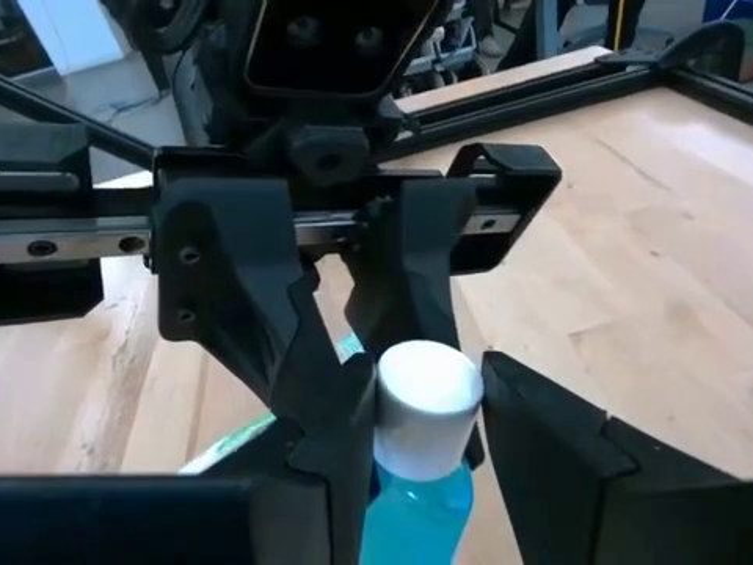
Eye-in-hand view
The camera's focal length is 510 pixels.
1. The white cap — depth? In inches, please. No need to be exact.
4 inches
